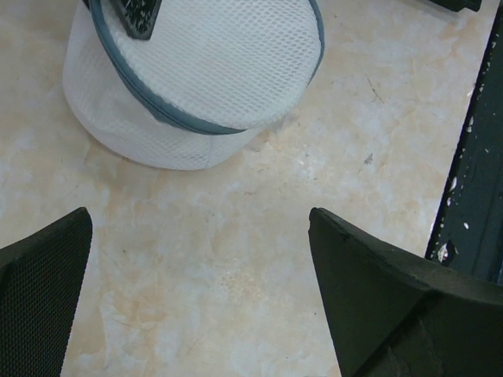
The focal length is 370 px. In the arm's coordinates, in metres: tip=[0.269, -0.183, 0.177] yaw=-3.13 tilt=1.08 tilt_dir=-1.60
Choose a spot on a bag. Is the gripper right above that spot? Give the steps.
Bag: at (174, 96)
Spot straight below the gripper: (185, 234)
Offset right in the picture ≈ -0.010 m
Offset up in the picture ≈ 0.074 m
Picture right, in the arm's axes = (cos(yaw), sin(yaw)) = (cos(-3.13), sin(-3.13)) = (-1.000, -0.012)
Picture up, in the arm's axes = (-sin(yaw), cos(yaw)) = (0.012, -1.000)
Move = offset right × picture right + offset up × picture up = -0.010 × (-1.000, -0.012) + 0.074 × (0.012, -1.000) = (0.011, -0.074) m
New position = tip + move = (0.269, -0.183) + (0.011, -0.074) = (0.280, -0.257) m
Distance to move = √(0.011² + (-0.074)²) = 0.075 m
Lined up (within 0.02 m)? 0.075 ≥ 0.02, so no
